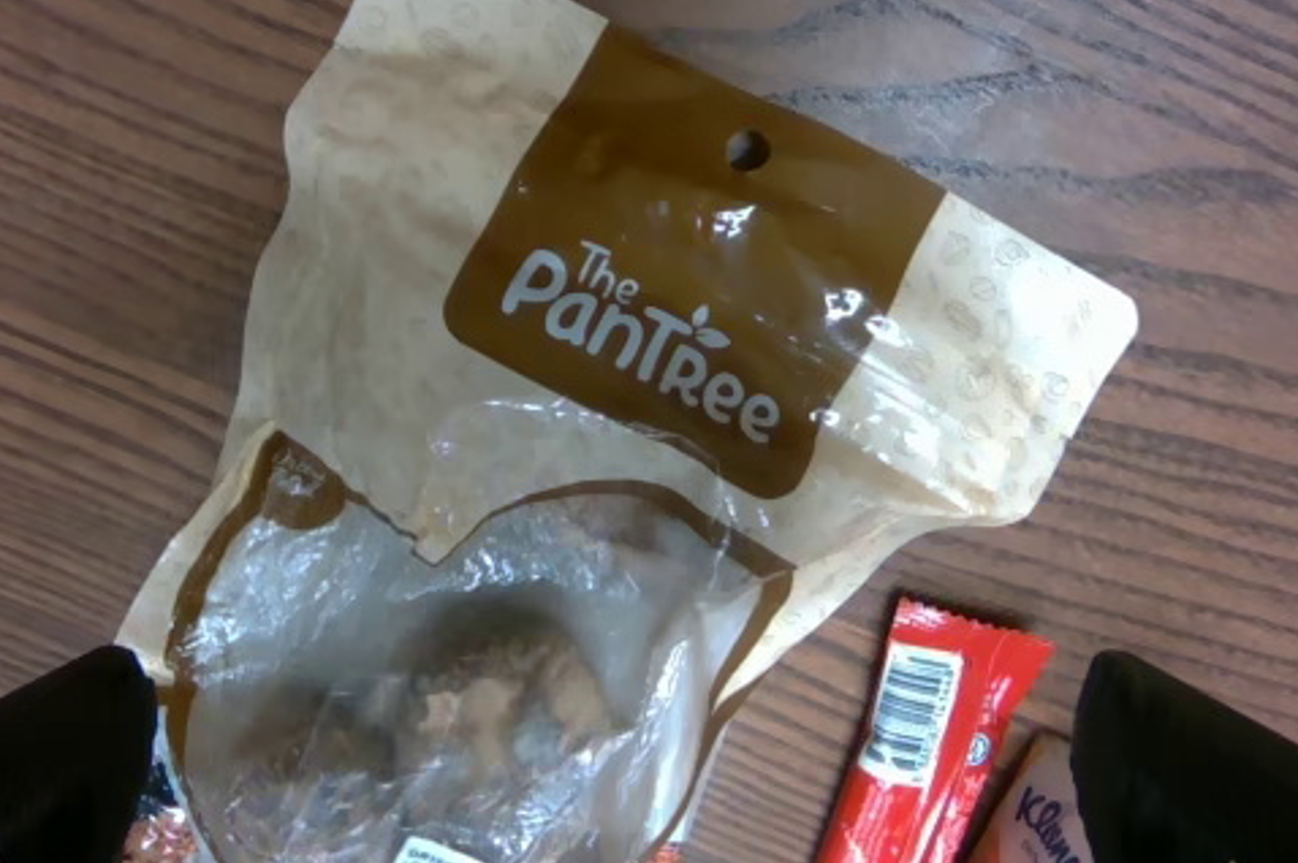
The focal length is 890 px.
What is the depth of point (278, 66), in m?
0.17
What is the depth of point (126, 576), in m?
0.20
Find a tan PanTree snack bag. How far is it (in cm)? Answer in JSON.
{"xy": [663, 359], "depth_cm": 15.4}
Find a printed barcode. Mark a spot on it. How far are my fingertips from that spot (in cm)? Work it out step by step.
Where the fingertips would meet: pixel (593, 699), depth ≈ 9.5 cm
Printed barcode: pixel (921, 674), depth ≈ 18.9 cm
Ahead = object depth - fingertip depth = 18.9 - 9.5 = 9.4 cm
Right of the fingertips ≈ 7.0 cm
Down from the fingertips ≈ 2.8 cm
Distance = sqrt(ahead^2 + right^2 + down^2) = sqrt(9.4^2 + 7.0^2 + 2.8^2) = 12.0 cm
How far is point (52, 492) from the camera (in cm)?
19.7
